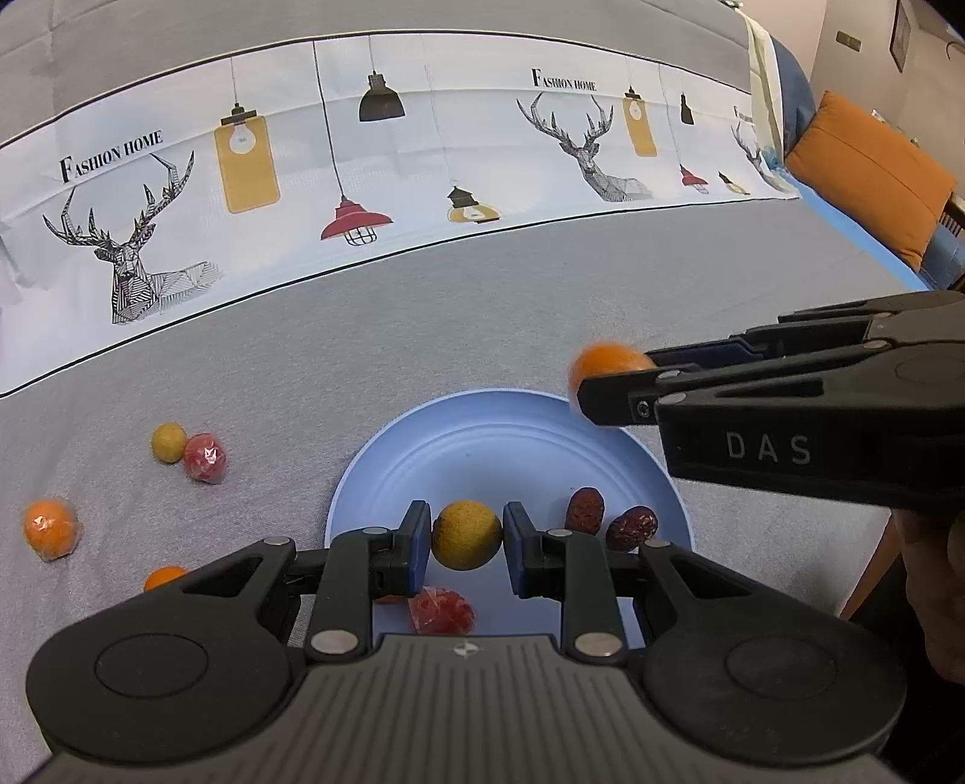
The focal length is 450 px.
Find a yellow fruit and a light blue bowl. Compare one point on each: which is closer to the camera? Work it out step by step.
Yellow fruit: pixel (467, 532), depth ≈ 14.2 cm
Light blue bowl: pixel (494, 447), depth ≈ 28.1 cm
Depths: 14.2 < 28.1
Closer: yellow fruit
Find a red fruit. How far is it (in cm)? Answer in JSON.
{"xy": [205, 458], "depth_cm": 23.9}
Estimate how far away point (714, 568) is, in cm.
7.9
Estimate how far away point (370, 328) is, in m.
0.36
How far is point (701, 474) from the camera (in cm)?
9.3
